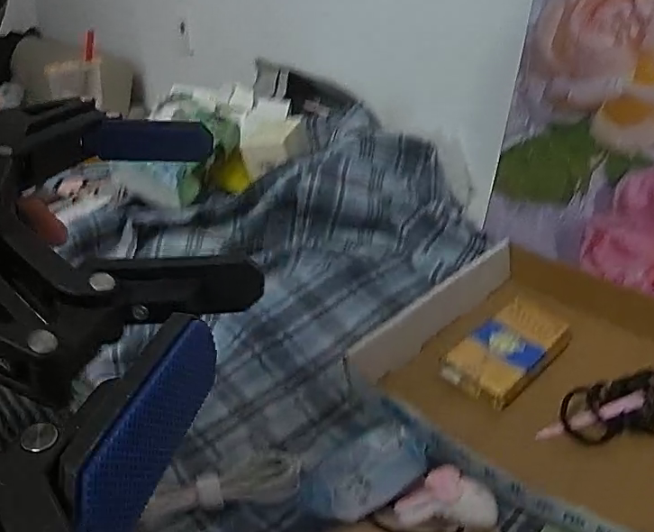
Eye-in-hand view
Query: In this image, is the surface at (11,62) over 1700 millimeters away from the camera?
Result: yes
Query: Pick the farther one: the surface at (527,457) or the surface at (232,215).
Result: Seen from the camera, of the surface at (527,457) and the surface at (232,215) the further one is the surface at (232,215).
Query: Along the viewing direction, how far away is the surface at (195,391), in mm?
Result: Looking through the camera, the surface at (195,391) is about 106 millimeters away.
Query: Camera-wise, the surface at (61,87) or the surface at (353,213), which is closer?
Result: Between the surface at (61,87) and the surface at (353,213), the one that comes first in depth is the surface at (353,213).
Query: What distance is the surface at (435,34) from the camera at, in mm?
Result: From the lens, the surface at (435,34) is about 599 millimeters away.
Query: need distance the surface at (232,215) to the surface at (353,213)
[mm]
Result: Taking depth into account, the surface at (232,215) and the surface at (353,213) are 124 millimeters apart.
